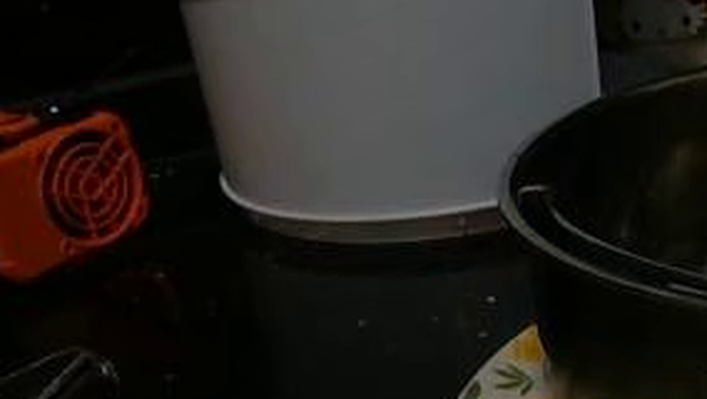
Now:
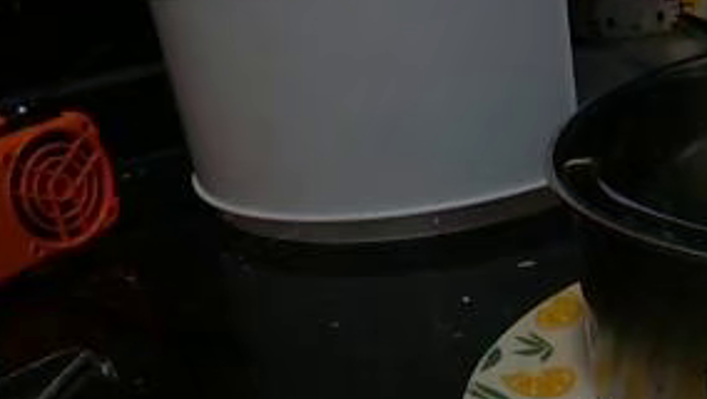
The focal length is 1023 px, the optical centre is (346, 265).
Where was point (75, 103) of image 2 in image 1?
[107, 104]
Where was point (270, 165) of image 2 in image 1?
[297, 166]
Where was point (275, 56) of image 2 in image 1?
[303, 58]
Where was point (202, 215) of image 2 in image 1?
[229, 214]
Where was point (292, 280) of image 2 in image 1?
[318, 279]
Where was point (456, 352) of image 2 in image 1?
[480, 352]
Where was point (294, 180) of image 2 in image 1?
[321, 181]
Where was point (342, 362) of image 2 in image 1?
[367, 361]
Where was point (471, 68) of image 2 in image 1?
[497, 71]
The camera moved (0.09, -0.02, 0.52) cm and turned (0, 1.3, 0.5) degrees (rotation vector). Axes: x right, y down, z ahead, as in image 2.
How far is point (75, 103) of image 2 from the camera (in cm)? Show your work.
In image 1: (107, 104)
Lens distortion: small
Without the rotation = (107, 104) rotated by (0, -1.3, -0.5) degrees = (81, 105)
Shift in x = 81 - 75 = 6 px, too small to triangulate
Depth ≈ 58.0 cm
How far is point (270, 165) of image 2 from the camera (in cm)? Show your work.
In image 1: (297, 166)
Lens distortion: small
Without the rotation = (297, 166) rotated by (0, -1.3, -0.5) degrees = (273, 166)
Shift in x = 273 - 270 = 3 px, too small to triangulate
Depth ≈ 41.3 cm
